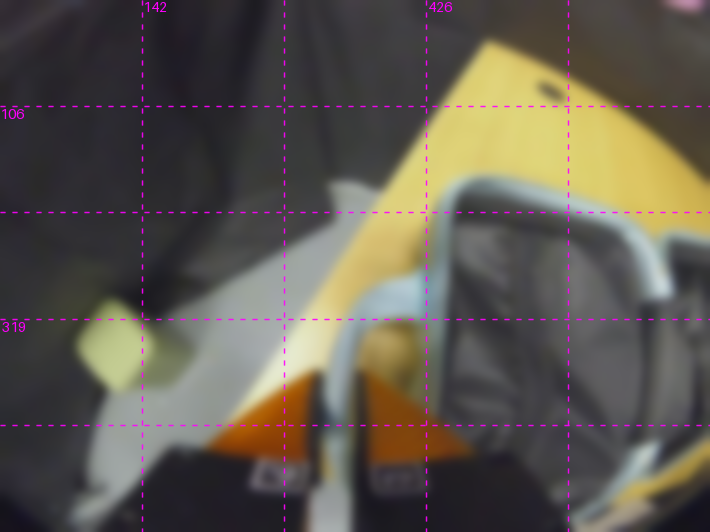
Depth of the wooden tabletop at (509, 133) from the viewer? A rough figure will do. Somewhere near 13 in.
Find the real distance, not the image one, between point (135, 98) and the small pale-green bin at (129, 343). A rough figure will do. Estimated: 22 in.
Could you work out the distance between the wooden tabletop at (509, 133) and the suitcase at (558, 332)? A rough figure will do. Estimated: 11 in.
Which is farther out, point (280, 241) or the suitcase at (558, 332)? Point (280, 241) is deeper.
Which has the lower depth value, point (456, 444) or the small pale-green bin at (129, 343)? Looks like point (456, 444).
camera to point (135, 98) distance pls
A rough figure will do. Roughly 14 in from the viewpoint.
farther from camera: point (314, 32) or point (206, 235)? My answer is point (206, 235).
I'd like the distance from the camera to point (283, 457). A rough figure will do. Looks like 3 in.
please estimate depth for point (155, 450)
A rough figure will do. Depth: 29 in.
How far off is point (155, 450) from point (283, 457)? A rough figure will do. Roughly 44 in.
